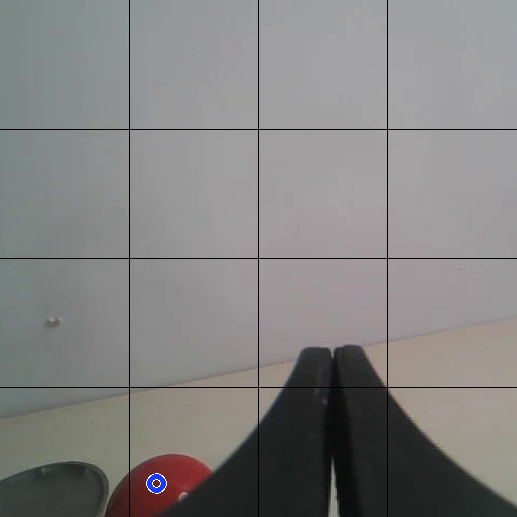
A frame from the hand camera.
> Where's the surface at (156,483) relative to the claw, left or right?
left
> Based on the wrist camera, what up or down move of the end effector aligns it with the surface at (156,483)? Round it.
25 cm down
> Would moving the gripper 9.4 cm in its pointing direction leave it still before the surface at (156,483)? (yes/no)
yes
